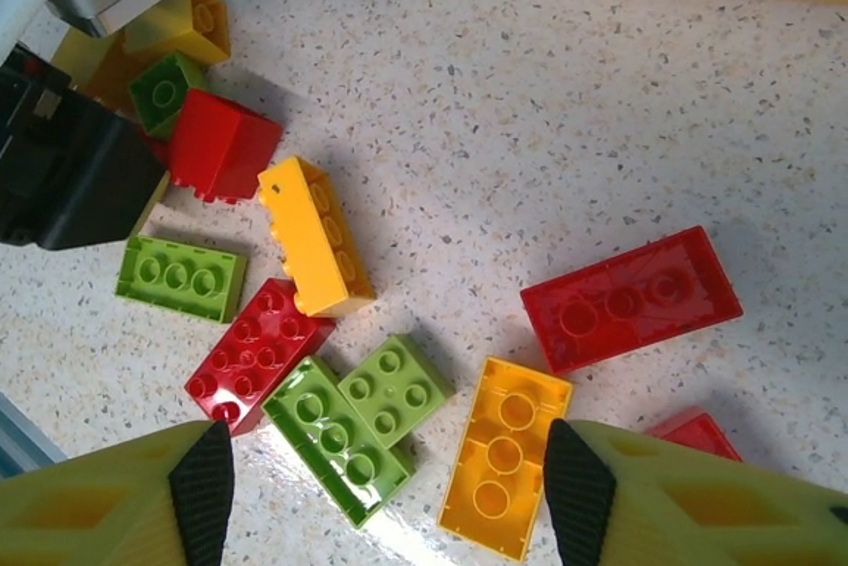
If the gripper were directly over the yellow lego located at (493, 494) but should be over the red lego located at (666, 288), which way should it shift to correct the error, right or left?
right
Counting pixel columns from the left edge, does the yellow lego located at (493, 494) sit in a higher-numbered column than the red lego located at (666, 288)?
no
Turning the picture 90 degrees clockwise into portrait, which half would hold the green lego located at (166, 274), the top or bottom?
top
